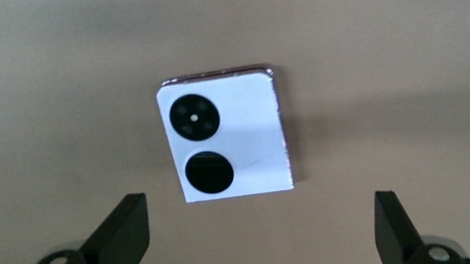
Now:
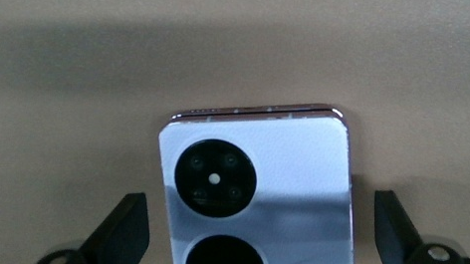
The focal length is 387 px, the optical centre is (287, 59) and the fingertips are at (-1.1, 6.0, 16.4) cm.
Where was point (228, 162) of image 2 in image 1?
[201, 107]
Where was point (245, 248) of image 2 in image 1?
[219, 158]
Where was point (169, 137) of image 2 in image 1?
[163, 96]
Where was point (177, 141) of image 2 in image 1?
[168, 98]
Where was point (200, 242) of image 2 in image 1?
[192, 157]
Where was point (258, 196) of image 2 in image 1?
[222, 126]
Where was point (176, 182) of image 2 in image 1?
[171, 122]
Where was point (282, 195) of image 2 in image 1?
[236, 124]
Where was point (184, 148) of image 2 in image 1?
[173, 101]
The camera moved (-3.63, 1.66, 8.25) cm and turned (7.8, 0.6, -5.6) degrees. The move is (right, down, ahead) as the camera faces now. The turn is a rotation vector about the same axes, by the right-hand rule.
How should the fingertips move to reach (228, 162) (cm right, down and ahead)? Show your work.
Match in image 1: (201, 107)
Lens distortion: small
Without the rotation = (201, 107) rotated by (-7.8, -0.6, 5.6) degrees = (187, 153)
Parallax in x = 187 - 228 = -41 px
Pixels from centre = 187 - 287 = -100 px
Depth = (focal length * move right - pixels from centre * move ahead) / parallax = (387 * (-3.63) - (-100) * 8.25) / (-41) = (-1404.81 - (-825)) / (-41) = -579.81 / (-41) = 14.1 cm
Right of the camera = (x - centre x) * depth / focal length = (228 - 287) * 14.1 / 387 = -2.1 cm
Down from the camera = (y - centre y) * depth / focal length = (162 - 59) * 14.1 / 387 = 3.8 cm
Offset = (right, down, depth) - fingertips = (-2.1, 3.8, 14.1) - (-1.1, 6.0, 16.4) = (-1.0, -2.2, -2.3) cm
Would the fingertips close on that exact spot? no
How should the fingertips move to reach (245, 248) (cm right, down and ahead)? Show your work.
Match in image 1: (219, 158)
Lens distortion: small
Without the rotation = (219, 158) rotated by (-7.8, -0.6, 5.6) degrees = (199, 209)
Parallax in x = 199 - 245 = -46 px
Pixels from centre = 199 - 287 = -88 px
Depth = (focal length * move right - pixels from centre * move ahead) / parallax = (387 * (-3.63) - (-88) * 8.25) / (-46) = (-1404.81 - (-726)) / (-46) = -678.81 / (-46) = 14.8 cm
Right of the camera = (x - centre x) * depth / focal length = (245 - 287) * 14.8 / 387 = -1.6 cm
Down from the camera = (y - centre y) * depth / focal length = (248 - 59) * 14.8 / 387 = 7.2 cm
Offset = (right, down, depth) - fingertips = (-1.6, 7.2, 14.8) - (-1.1, 6.0, 16.4) = (-0.5, 1.2, -1.6) cm
Would the fingertips close on that exact spot? maybe
